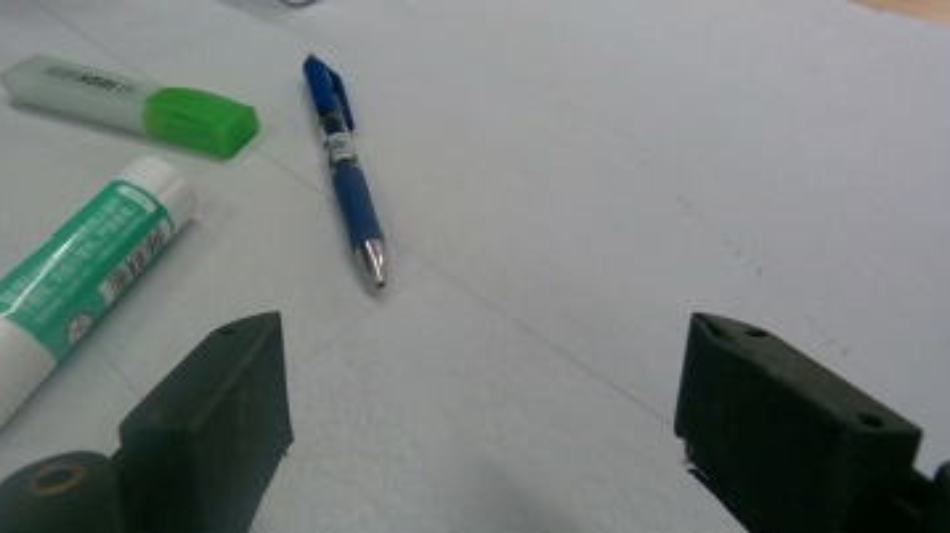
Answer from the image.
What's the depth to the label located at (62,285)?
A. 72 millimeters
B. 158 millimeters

B

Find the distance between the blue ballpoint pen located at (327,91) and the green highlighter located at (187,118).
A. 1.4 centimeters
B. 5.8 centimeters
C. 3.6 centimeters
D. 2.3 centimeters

B

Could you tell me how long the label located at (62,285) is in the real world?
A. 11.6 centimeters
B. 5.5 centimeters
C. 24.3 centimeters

B

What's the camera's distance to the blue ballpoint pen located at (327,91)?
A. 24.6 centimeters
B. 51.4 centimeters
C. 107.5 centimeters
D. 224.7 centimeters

A

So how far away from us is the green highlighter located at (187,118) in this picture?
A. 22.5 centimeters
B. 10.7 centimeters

A

